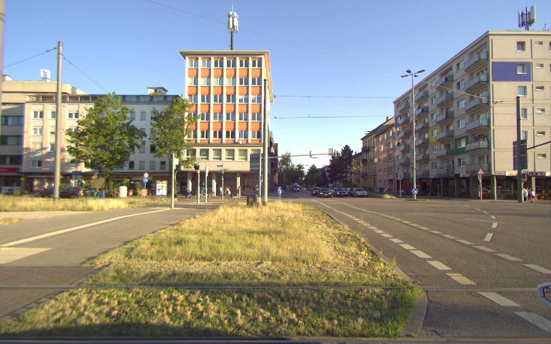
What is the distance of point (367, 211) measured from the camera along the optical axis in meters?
13.8

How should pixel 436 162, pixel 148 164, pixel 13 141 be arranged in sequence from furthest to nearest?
pixel 13 141, pixel 148 164, pixel 436 162

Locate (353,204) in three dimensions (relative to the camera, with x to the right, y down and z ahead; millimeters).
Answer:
(5212, 1982, 19374)

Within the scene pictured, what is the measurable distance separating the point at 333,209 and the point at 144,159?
4669cm

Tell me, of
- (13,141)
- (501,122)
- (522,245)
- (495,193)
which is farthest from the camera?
(13,141)

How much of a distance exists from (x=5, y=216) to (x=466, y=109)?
4845 centimetres

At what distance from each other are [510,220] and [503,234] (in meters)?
3.85

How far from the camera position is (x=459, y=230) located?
8.50 metres

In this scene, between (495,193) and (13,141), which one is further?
(13,141)

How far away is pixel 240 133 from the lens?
50.0 meters

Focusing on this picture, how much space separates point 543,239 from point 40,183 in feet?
221

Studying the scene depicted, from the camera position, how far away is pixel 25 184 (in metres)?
52.1

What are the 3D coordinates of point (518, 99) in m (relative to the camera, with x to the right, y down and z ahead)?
(31.03, -9.21, 36.38)

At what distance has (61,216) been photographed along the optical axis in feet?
35.9

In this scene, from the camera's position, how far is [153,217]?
10699 millimetres

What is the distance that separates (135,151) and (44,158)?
1701cm

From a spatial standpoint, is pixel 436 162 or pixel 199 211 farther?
pixel 436 162

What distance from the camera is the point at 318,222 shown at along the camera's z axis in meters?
9.49

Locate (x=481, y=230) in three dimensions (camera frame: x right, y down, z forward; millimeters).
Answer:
(6100, 1631, 8450)

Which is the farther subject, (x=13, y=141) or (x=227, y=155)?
(x=13, y=141)

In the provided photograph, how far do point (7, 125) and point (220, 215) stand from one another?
71.8m

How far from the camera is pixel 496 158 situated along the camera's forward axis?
1423 inches

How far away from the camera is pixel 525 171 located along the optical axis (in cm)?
3164
